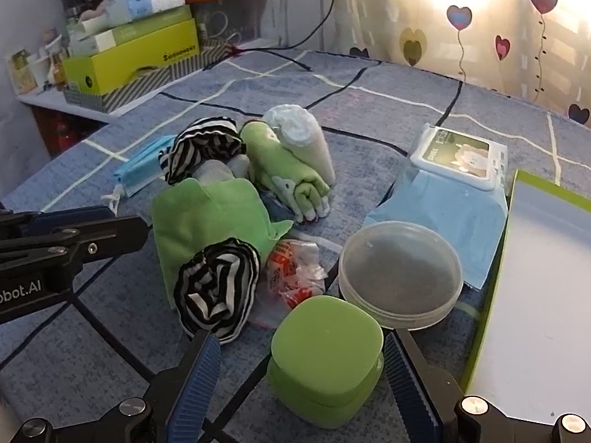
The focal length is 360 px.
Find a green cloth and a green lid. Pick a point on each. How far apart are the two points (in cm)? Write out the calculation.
Green cloth: at (296, 184), depth ≈ 26.1 cm
Green lid: at (328, 343), depth ≈ 15.7 cm
Offset in the image plane ≈ 9.1 cm
Depth offset = 26.1 - 15.7 = 10.4 cm
Distance = sqrt(offset in the image plane^2 + depth offset^2) = sqrt(9.1^2 + 10.4^2) = 13.8 cm
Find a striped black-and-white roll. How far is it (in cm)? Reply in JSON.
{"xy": [215, 286], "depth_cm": 21.8}
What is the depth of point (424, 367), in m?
0.09
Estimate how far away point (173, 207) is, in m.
0.23
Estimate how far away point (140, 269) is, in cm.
26.7
